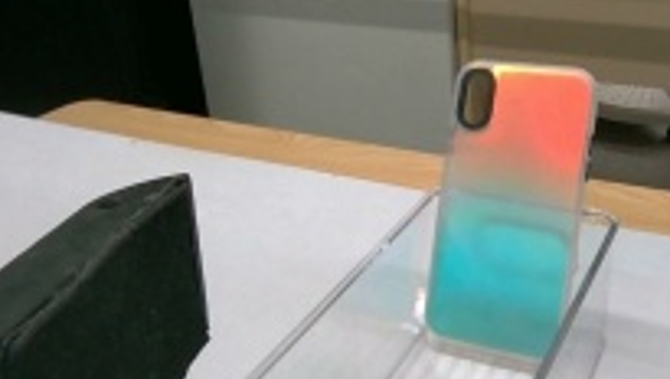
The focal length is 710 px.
Question: Which is more close to camera, the phone case @ 511,207 or the point at 540,1?
a) the phone case @ 511,207
b) the point at 540,1
Answer: a)

Question: From the camera's point of view, is the point at 364,96 more than 3.9 metres away?
a) No
b) Yes
Answer: a)

Question: Find the depth of the point at 583,47.
a) 0.455 metres
b) 0.255 metres
c) 0.813 metres
d) 1.452 metres
Answer: d)

Question: Which one is deeper in the image, the point at 495,119 or the point at 266,217?
a) the point at 495,119
b) the point at 266,217
Answer: b)

Question: How far is the point at 482,341 from where the picture was taken?
a) 0.741 metres
b) 0.353 metres
Answer: b)

Question: how far away is the phone case @ 511,207 from the point at 266,217
a) 0.222 metres
b) 0.126 metres
Answer: a)

Question: Is the point at 174,8 nearer than 3.6 metres to the camera or not?
a) No
b) Yes
Answer: b)

